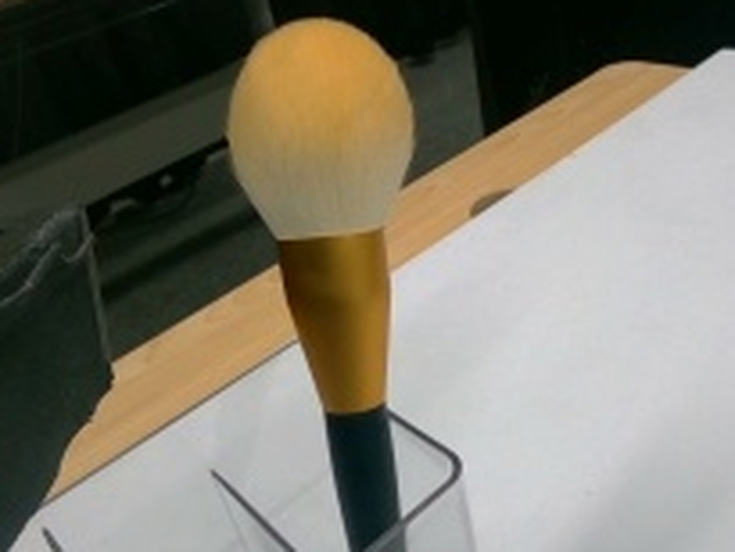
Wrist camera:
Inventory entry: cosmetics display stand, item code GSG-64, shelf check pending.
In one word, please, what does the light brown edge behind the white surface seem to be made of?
Wood
How far away does pixel (708, 474) sit from the point where this was shot? Round it. Reply in plain English.
Pixel (708, 474) appears at a camera distance of 27 centimetres.
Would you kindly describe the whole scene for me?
A makeup brush with pale, rounded bristles, a gold ferrule and a dark handle stands in a clear container. Beneath it is a white surface with a light wooden edge showing behind. The background is mostly dark, and a dark, ragged-edged shape is visible at the left.
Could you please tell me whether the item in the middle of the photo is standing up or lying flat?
Standing upright, bristles up
What's the distance from my viewpoint to pixel (234, 152)? Round it. Reply in plain English.
Looking through the camera, pixel (234, 152) is about 20 centimetres away.
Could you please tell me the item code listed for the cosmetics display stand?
The item code listed for the cosmetics display stand is GSG-64.
